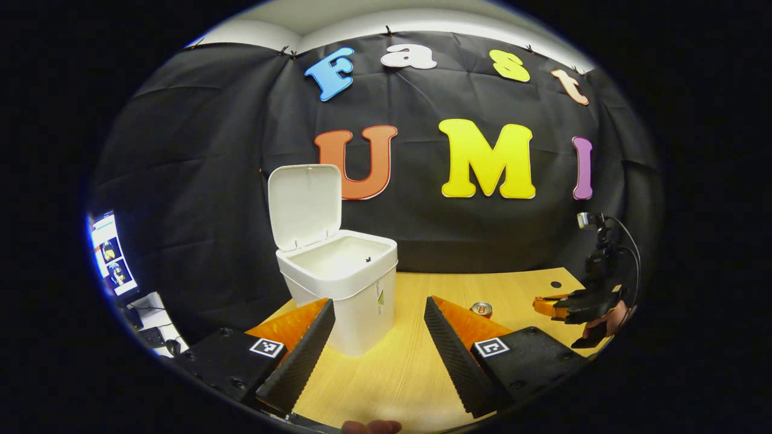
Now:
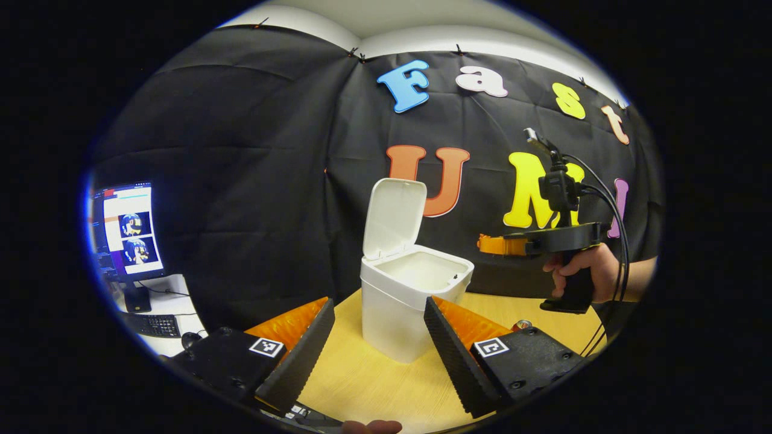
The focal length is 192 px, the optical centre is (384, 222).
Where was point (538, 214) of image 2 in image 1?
[482, 181]
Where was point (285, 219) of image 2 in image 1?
[230, 223]
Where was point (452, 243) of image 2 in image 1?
[392, 223]
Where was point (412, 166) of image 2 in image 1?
[340, 151]
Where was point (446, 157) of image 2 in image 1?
[373, 135]
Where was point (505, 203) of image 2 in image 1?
[441, 173]
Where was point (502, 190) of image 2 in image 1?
[436, 160]
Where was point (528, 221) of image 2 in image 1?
[471, 189]
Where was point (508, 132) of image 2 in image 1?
[437, 101]
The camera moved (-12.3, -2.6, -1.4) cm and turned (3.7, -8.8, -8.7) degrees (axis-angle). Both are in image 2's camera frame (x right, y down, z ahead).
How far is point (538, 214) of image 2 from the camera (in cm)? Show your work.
Same point in image 1: (482, 181)
Lens distortion: too large to triangulate
Depth by eye ≈ 52.4 cm
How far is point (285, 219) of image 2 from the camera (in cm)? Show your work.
Same point in image 1: (230, 223)
Lens distortion: too large to triangulate
Depth by eye ≈ 69.6 cm
